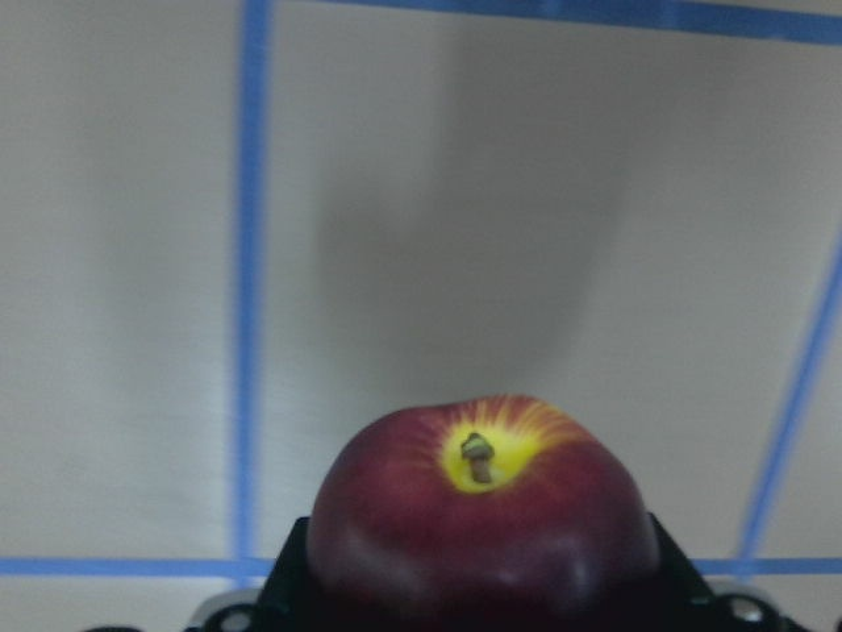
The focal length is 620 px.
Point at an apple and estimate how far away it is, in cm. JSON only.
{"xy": [483, 512], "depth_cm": 12.7}
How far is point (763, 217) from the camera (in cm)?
25.5
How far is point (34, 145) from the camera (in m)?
0.219
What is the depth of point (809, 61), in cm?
23.2
